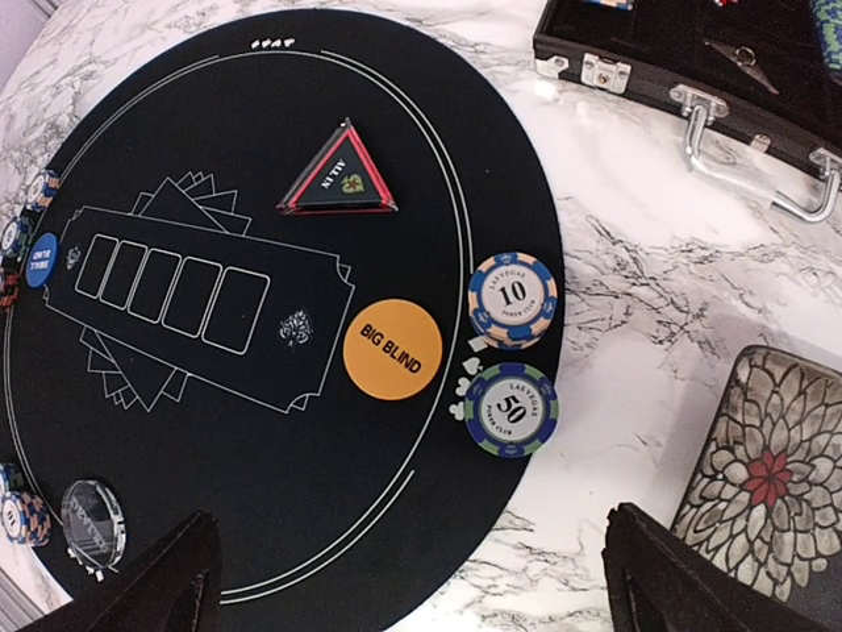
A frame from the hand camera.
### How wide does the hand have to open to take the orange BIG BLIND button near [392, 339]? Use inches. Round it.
The orange BIG BLIND button near [392, 339] is roughly 2 inches across.

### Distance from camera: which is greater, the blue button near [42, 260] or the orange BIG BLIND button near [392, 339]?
As for the blue button near [42, 260] and the orange BIG BLIND button near [392, 339], the farther away is the blue button.

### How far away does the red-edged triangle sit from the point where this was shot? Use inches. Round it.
In camera coordinates, the red-edged triangle has a depth of 10 inches.

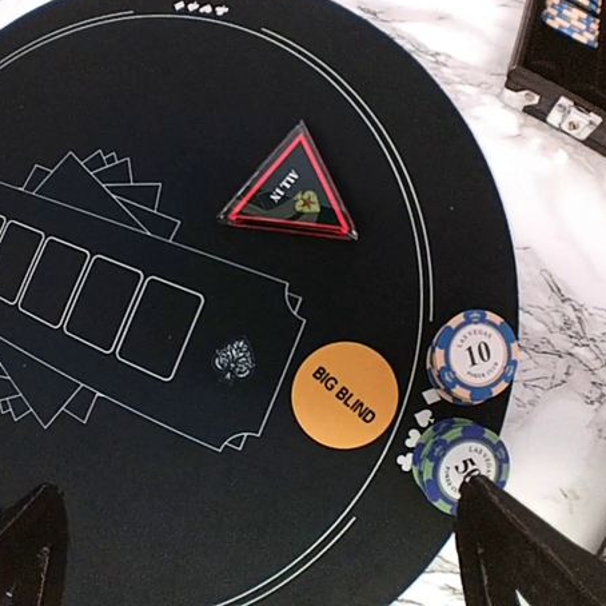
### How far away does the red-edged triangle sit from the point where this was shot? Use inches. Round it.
In camera coordinates, the red-edged triangle has a depth of 9 inches.

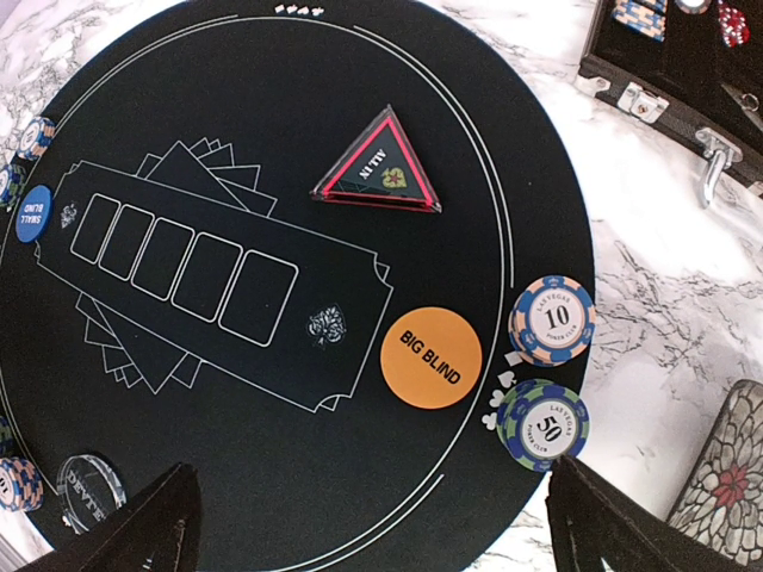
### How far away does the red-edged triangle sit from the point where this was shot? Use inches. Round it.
In camera coordinates, the red-edged triangle has a depth of 8 inches.

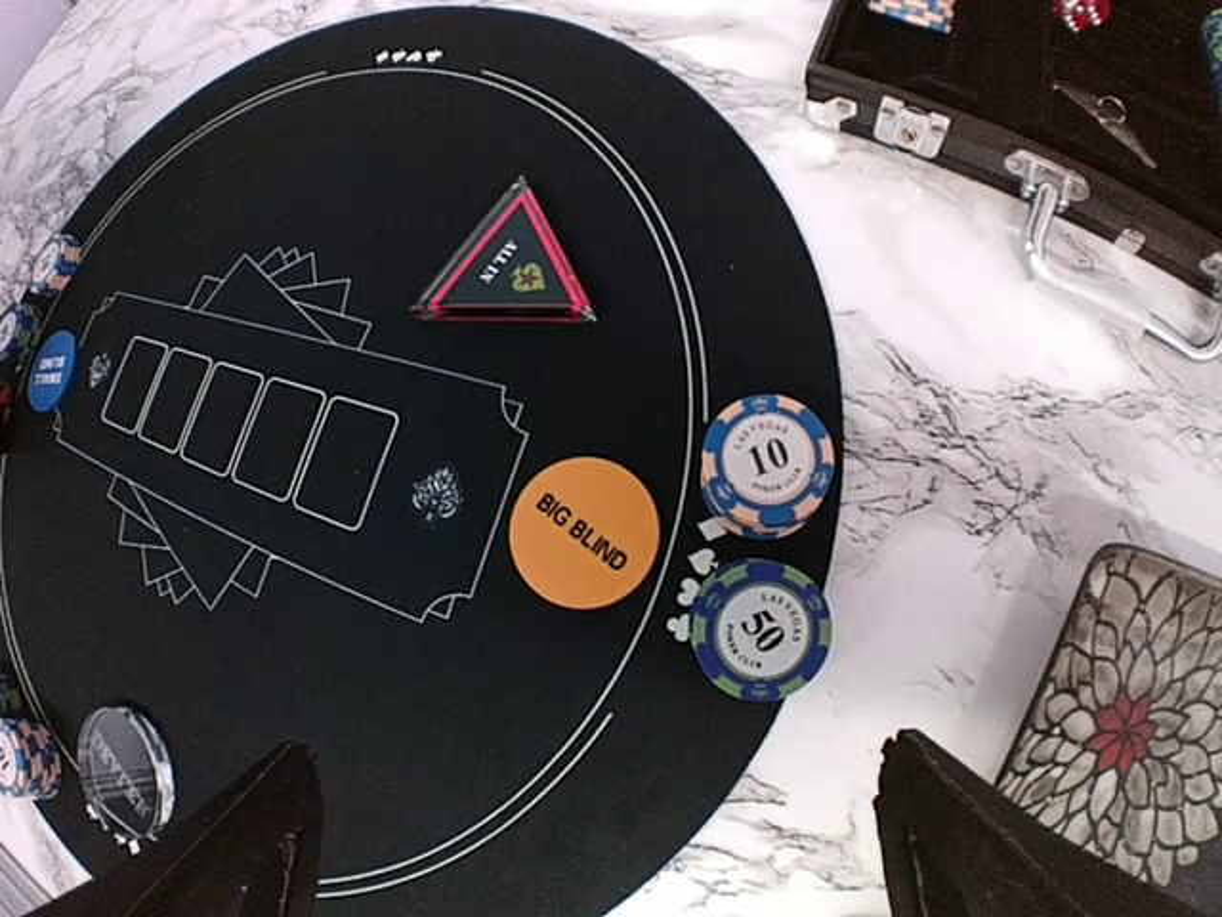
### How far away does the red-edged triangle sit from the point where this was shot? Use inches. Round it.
In camera coordinates, the red-edged triangle has a depth of 9 inches.

